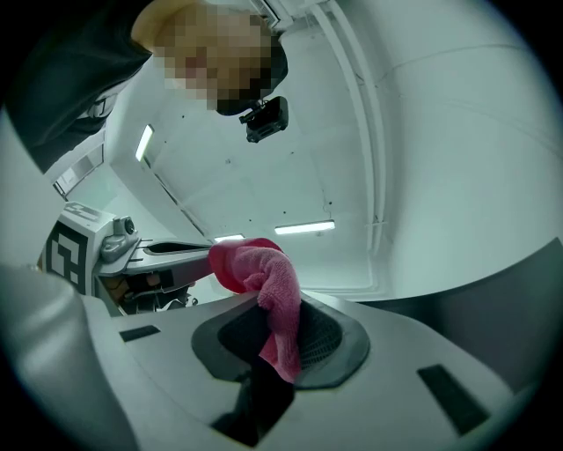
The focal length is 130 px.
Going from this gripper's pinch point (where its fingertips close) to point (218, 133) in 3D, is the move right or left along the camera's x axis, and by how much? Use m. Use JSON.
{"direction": "left", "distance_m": 1.178}

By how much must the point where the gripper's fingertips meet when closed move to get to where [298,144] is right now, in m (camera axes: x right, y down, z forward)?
(0.245, -1.335, 1.786)

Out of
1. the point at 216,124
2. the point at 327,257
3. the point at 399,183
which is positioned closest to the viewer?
the point at 399,183

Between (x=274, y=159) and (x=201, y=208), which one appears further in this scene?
(x=201, y=208)

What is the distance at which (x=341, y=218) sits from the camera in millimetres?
2659

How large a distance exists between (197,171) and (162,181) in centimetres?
176.8

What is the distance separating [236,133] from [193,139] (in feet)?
3.549

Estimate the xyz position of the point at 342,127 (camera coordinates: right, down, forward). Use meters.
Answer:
(0.844, -1.417, 1.551)

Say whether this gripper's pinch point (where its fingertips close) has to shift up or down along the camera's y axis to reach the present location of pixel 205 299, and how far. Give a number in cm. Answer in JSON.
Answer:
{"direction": "down", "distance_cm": 247.9}

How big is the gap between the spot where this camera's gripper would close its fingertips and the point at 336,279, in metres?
3.116

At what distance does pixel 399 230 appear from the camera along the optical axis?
1.726m

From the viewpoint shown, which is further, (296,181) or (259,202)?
(259,202)

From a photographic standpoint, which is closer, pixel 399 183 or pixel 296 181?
pixel 399 183

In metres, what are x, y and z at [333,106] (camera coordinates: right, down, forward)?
(0.686, -1.642, 1.384)

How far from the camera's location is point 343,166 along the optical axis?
196.6 cm

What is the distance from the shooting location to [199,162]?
2.504m

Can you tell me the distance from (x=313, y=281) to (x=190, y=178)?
396.9 centimetres

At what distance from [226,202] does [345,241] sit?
306.3 cm

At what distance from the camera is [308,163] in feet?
6.812

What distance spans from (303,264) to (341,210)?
65.39 inches

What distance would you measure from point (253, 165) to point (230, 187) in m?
0.831

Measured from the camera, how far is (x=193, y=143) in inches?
86.67

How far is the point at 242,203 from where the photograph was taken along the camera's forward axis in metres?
3.085

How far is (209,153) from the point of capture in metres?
2.318

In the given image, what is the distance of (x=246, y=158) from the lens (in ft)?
7.450

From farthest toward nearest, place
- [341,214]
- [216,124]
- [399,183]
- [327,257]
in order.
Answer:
[327,257]
[341,214]
[216,124]
[399,183]

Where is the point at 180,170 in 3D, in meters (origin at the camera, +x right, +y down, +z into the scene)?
(-2.610, -1.426, 2.745)
